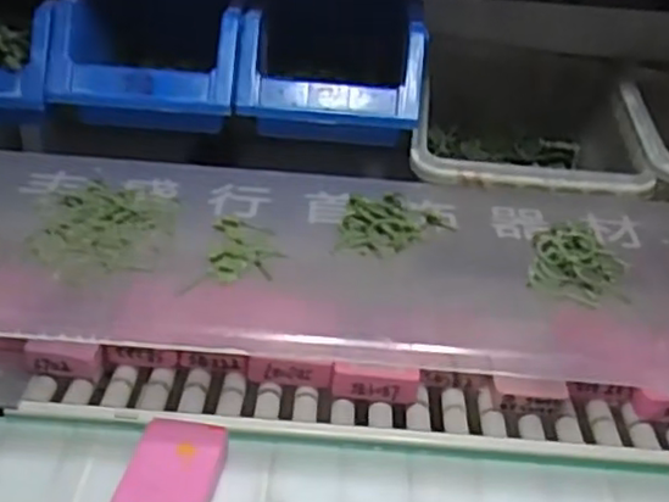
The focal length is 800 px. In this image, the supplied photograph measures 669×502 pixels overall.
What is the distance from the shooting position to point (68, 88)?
53.3 cm

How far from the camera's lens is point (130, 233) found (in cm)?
44.7

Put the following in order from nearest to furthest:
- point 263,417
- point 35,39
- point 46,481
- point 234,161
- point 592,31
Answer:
point 46,481
point 263,417
point 35,39
point 592,31
point 234,161

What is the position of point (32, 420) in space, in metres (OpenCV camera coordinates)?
(-0.175, 0.099, 0.463)

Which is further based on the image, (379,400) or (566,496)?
(379,400)

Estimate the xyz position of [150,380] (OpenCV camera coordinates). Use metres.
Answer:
(-0.117, 0.083, 0.509)

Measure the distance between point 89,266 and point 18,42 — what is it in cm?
21.1

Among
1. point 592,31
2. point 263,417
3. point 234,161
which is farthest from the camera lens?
point 234,161

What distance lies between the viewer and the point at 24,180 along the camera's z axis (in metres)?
0.501

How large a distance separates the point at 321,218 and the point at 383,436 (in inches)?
5.36

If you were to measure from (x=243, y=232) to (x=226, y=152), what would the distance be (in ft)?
1.168

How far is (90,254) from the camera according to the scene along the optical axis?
431 millimetres

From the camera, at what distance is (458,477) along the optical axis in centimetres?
44.0

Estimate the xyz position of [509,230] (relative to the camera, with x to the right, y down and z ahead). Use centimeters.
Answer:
(10.7, -1.2, 48.4)

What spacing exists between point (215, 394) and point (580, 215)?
10.20 inches

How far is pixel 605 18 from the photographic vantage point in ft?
2.152

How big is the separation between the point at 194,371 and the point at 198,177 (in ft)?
0.412

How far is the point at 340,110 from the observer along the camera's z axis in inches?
21.16

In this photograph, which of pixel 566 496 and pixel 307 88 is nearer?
pixel 566 496

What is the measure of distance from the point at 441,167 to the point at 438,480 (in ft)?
0.653

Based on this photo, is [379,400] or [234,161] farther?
[234,161]

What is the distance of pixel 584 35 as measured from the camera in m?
0.661

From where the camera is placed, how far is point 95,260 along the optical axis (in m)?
0.428
